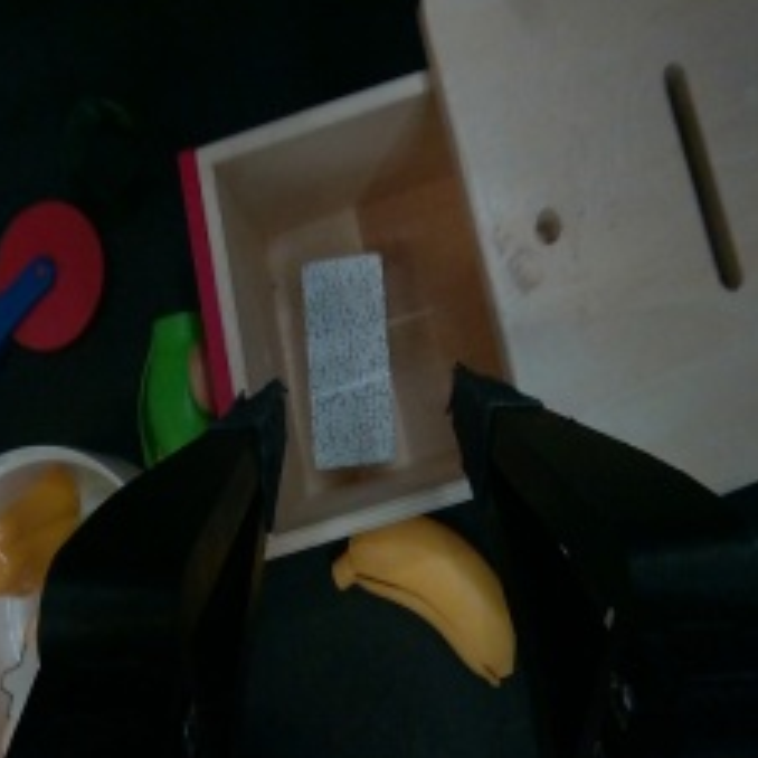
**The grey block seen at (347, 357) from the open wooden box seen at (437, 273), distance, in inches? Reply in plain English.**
About 2.7 inches apart.

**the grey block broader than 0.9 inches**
Yes

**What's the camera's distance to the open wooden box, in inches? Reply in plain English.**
Around 11.0 inches.

